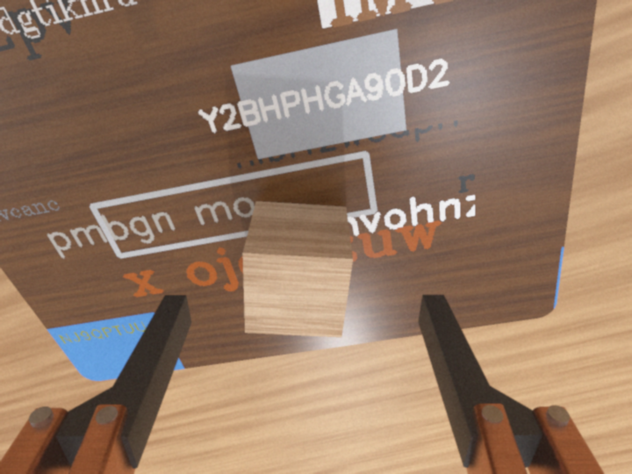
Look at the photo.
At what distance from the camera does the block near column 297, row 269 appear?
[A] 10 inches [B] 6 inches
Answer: B
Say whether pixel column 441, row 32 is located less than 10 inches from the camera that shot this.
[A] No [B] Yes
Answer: B
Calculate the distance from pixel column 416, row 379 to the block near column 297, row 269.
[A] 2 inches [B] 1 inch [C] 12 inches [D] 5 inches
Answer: D
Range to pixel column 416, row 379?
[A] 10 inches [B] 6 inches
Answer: A
